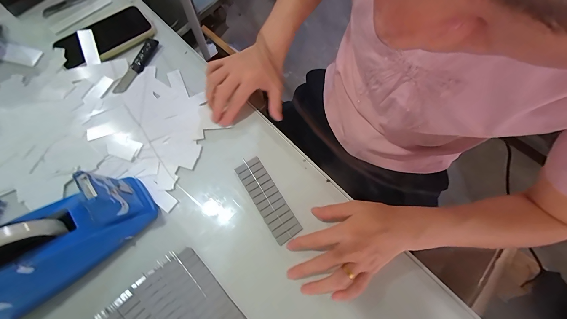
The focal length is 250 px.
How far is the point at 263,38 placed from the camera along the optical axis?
0.386 metres

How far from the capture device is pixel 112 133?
0.389 m

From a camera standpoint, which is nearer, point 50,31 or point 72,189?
point 72,189

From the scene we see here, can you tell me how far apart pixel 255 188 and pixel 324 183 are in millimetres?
102

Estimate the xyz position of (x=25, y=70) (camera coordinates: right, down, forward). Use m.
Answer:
(-0.438, -0.152, 0.421)

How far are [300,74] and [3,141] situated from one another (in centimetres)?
53.9

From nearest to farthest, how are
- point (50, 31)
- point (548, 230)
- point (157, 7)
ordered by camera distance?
point (548, 230), point (50, 31), point (157, 7)

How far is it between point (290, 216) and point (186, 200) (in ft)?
0.493

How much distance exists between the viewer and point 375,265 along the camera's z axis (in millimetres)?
295

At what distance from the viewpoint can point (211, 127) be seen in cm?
39.5

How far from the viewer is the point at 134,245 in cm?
33.8

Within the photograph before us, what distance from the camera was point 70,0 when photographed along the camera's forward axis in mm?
483

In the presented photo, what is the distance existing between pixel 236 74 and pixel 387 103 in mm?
220

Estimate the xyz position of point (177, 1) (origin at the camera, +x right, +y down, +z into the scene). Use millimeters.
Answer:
(-515, -769, 1206)

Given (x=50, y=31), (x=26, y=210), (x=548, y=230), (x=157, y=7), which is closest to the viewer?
(x=548, y=230)

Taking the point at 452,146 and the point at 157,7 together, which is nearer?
the point at 452,146

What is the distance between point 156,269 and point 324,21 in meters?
0.556

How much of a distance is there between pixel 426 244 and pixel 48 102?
597mm

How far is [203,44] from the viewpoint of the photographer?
1.414 metres

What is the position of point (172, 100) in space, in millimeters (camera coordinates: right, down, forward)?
(-184, -99, 411)

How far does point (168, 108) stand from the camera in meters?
0.404

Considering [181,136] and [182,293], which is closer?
[182,293]

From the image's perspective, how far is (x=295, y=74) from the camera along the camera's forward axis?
581mm
